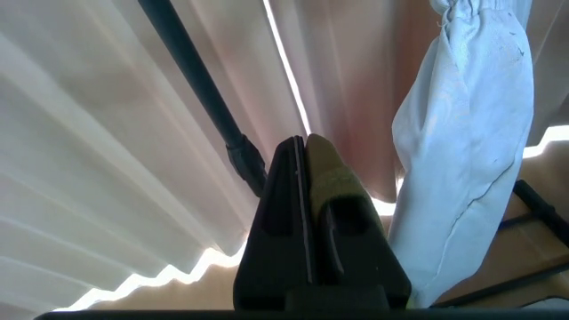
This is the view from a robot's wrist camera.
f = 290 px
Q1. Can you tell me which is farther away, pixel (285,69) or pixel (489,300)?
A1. That would be pixel (489,300).

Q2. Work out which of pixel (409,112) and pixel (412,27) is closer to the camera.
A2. It looks like pixel (409,112) is nearer.

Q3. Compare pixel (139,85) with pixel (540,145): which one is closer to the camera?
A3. Pixel (139,85) is nearer the lens.

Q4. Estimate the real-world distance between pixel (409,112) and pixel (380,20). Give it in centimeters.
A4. Straight line: 46.3 centimeters.

